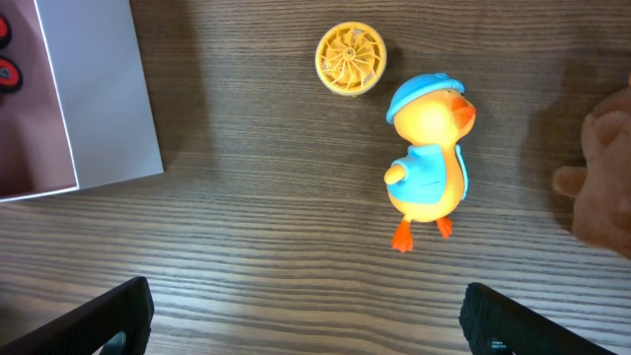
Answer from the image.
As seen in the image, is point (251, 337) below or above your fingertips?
Below.
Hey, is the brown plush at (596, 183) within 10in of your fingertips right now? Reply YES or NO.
YES.
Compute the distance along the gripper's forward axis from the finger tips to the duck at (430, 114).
132mm.
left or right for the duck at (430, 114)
Right.
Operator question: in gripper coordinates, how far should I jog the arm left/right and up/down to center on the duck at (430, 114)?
Right by 75mm / up by 22mm.
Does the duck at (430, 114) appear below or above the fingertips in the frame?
Above.
